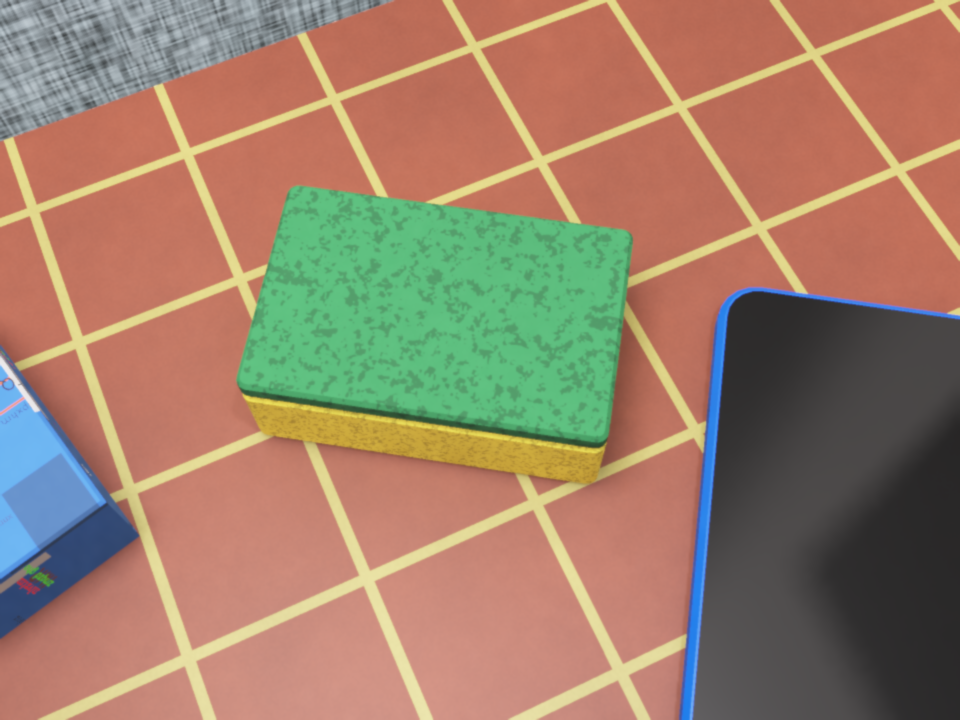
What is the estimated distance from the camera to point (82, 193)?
1.052 feet

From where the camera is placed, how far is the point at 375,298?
27.0 cm

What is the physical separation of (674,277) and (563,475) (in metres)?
0.066

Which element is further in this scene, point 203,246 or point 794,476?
point 203,246

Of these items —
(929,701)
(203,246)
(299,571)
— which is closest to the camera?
(929,701)

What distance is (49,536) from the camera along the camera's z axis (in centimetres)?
25.0

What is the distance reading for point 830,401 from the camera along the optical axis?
0.284 metres

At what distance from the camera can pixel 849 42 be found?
0.340 meters

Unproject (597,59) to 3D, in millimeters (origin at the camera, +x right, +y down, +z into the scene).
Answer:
(35, -89, 339)

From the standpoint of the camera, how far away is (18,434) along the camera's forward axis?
0.260 m

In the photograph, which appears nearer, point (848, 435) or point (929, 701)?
point (929, 701)

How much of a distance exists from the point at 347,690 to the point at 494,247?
0.358 feet

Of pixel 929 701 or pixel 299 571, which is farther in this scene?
pixel 299 571

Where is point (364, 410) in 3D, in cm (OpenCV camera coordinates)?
(-2.6, 1.1, 26.1)

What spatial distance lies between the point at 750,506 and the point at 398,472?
0.086m

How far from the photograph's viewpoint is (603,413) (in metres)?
0.257

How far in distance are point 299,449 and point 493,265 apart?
0.068 m

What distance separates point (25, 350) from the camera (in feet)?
0.986

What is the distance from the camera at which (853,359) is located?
0.288 metres

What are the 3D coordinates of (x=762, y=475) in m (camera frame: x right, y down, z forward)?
(0.068, 0.028, 0.276)

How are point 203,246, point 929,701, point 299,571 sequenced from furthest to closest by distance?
point 203,246 > point 299,571 > point 929,701

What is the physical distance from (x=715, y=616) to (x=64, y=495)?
14.9cm

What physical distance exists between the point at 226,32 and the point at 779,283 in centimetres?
36.5
